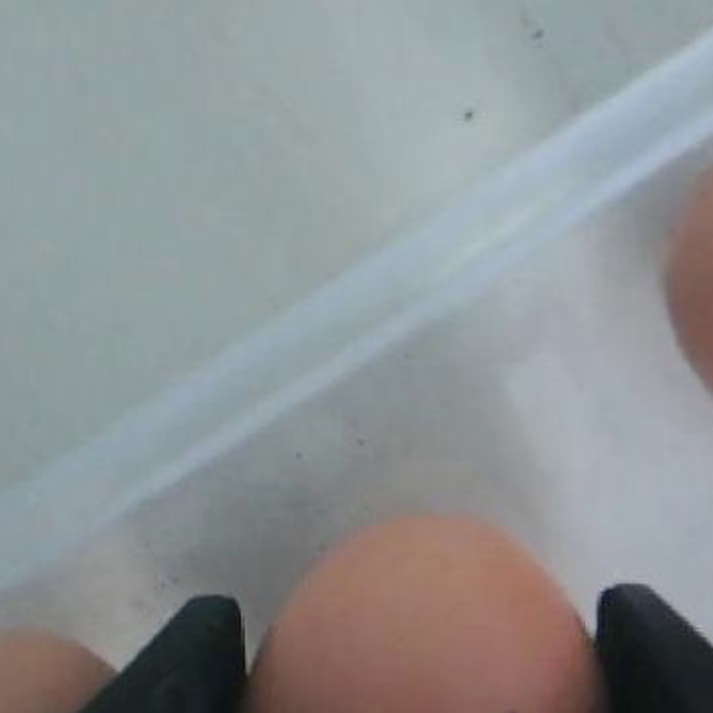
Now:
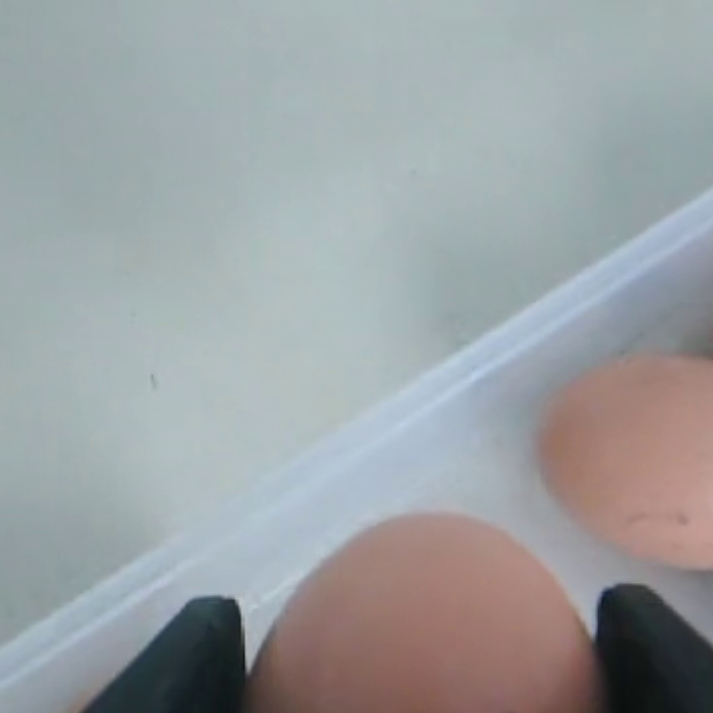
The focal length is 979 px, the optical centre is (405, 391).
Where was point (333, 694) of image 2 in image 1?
moved
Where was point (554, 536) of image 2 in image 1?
[666, 393]
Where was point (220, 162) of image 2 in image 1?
out of view
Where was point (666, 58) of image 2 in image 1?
out of view
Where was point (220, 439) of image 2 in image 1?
[91, 205]
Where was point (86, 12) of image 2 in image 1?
out of view
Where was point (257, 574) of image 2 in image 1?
[169, 442]
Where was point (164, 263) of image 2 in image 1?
out of view
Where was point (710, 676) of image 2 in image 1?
on the gripper
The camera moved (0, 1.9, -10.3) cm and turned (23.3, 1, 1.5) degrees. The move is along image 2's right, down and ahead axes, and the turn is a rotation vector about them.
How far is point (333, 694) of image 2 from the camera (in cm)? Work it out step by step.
In image 1: it moved, so can't triangulate
Depth: about 9.3 cm
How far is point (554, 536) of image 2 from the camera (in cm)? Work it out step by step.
In image 1: (666, 393)
Lens distortion: small
Without the rotation = (666, 393) rotated by (-23.3, -1, -1.5) degrees = (675, 806)
Shift in y = 806 - 536 = 270 px
Pixels from centre = 806 - 391 = 415 px
Depth = (focal length * move down - pixels from centre * move ahead) / shift = (979 * 1.9 - 415 * (-10.3)) / 270 = (1860.1 - (-4274.5)) / 270 = 6134.6 / 270 = 22.7 cm
